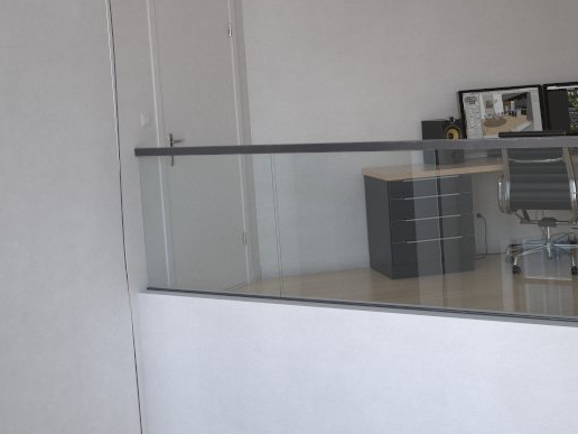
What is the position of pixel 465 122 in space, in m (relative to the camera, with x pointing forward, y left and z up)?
(7.48, -1.33, 0.71)

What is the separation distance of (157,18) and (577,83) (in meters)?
3.39

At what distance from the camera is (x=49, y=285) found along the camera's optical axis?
5604 mm

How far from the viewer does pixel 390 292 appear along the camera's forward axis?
5427 millimetres

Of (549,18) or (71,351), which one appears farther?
(549,18)

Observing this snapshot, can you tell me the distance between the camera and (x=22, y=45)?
17.6ft

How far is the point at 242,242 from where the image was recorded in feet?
19.3

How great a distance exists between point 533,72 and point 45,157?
404 cm

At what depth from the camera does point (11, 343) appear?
17.6 ft

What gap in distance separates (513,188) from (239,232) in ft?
5.57

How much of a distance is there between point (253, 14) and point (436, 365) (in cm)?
315

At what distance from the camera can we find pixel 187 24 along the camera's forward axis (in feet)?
21.7

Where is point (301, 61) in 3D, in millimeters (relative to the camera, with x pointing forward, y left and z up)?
(7323, -97, 1156)

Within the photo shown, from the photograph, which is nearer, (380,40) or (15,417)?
(15,417)

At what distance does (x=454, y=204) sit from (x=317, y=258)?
2.92 ft

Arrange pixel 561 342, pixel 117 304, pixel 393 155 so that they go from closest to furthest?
1. pixel 561 342
2. pixel 393 155
3. pixel 117 304

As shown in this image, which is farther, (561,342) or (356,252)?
(356,252)

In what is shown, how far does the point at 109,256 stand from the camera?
6019mm

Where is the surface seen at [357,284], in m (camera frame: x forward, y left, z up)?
(5.53, -0.38, -0.37)

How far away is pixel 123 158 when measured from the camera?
20.0 ft

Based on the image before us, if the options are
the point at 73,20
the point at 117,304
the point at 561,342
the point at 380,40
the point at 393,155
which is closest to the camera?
the point at 561,342

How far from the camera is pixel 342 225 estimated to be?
18.1 feet

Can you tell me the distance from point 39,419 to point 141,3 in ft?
8.51
